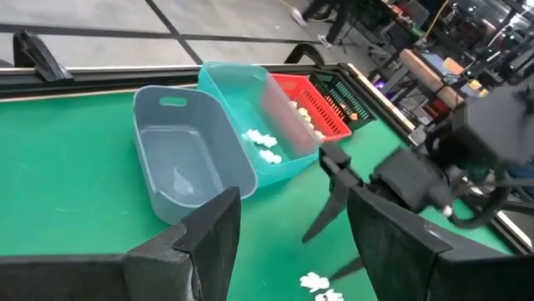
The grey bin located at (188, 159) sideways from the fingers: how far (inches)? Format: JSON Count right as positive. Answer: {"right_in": -4.4}
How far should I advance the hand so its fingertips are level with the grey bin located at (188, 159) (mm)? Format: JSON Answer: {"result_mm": 215}
